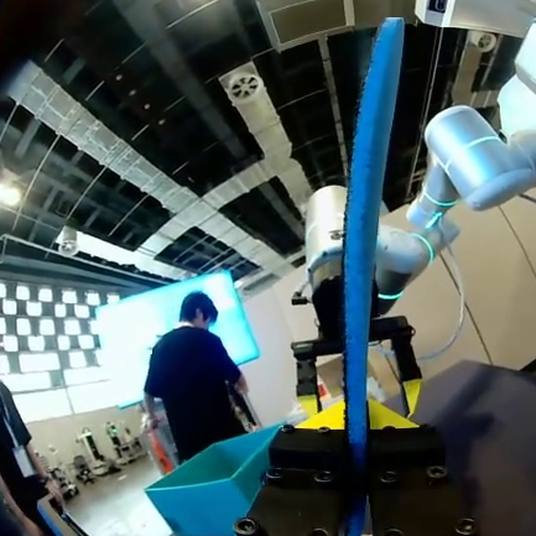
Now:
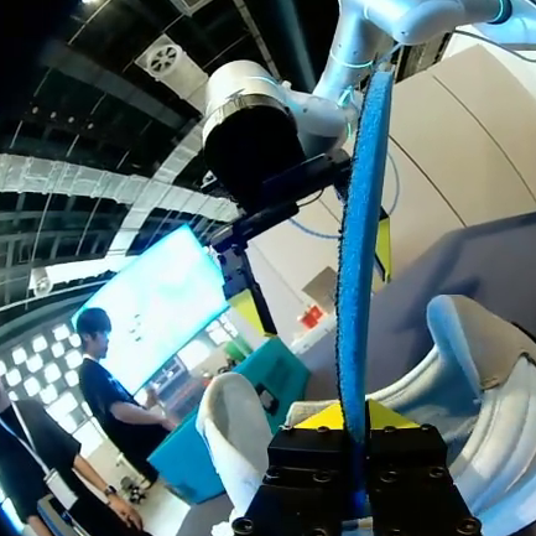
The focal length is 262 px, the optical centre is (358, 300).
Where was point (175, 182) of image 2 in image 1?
[220, 210]
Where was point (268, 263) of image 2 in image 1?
[287, 326]
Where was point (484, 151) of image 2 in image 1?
[516, 268]
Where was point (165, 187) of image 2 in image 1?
[210, 211]
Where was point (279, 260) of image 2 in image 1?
[298, 327]
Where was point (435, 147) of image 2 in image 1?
[471, 257]
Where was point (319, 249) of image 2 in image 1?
hidden
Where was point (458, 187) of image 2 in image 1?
[484, 300]
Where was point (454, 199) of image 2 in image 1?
[477, 312]
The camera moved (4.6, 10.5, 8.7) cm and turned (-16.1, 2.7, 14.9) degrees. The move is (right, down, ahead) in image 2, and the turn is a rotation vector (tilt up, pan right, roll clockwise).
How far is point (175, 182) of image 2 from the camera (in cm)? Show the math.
Same point in image 1: (220, 210)
Lens distortion: too large to triangulate
Estimated depth ≈ 438.8 cm
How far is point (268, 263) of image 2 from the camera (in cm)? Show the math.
Same point in image 1: (287, 326)
Lens distortion: small
Corrected for the turn = (287, 326) rotated by (16.1, -2.7, -14.9) degrees = (273, 272)
Disparity in y = 272 - 263 = 9 px, too small to triangulate
Estimated depth ≈ 234.6 cm
